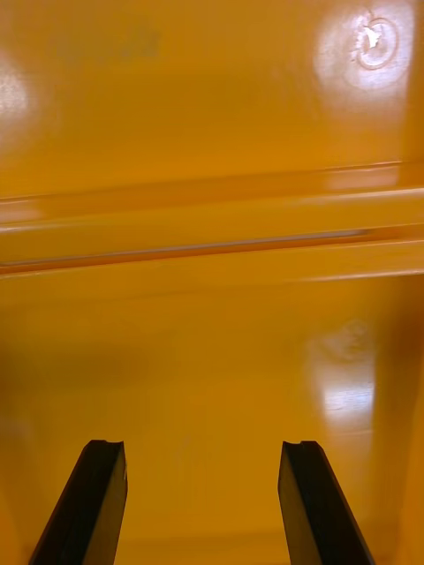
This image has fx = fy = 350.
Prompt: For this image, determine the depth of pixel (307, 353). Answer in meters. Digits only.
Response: 0.221

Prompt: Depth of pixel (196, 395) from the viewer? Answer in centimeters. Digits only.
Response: 23.0

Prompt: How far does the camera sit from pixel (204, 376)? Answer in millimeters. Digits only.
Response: 226

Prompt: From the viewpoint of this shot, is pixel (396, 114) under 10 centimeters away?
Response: no

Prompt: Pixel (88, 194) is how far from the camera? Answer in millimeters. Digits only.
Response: 185

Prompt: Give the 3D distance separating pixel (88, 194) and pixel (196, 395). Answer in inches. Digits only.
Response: 5.6

